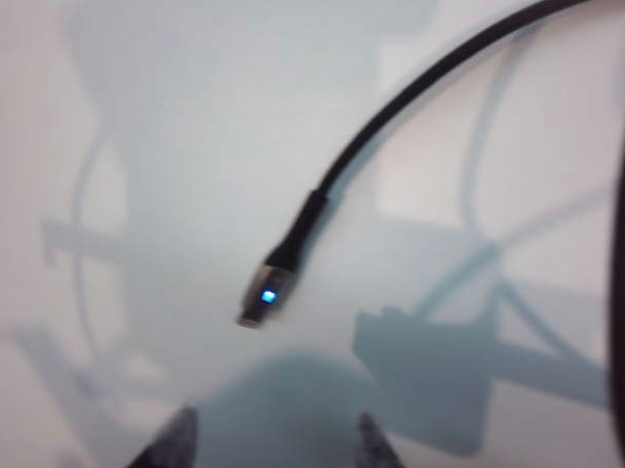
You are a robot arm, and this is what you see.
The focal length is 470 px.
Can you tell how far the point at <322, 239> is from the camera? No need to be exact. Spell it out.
five inches
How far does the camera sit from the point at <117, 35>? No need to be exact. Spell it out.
six inches
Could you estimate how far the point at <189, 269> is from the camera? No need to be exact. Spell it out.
six inches
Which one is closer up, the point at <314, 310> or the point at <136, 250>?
the point at <314, 310>
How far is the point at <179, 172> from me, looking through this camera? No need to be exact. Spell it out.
six inches
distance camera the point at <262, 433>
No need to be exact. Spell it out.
six inches
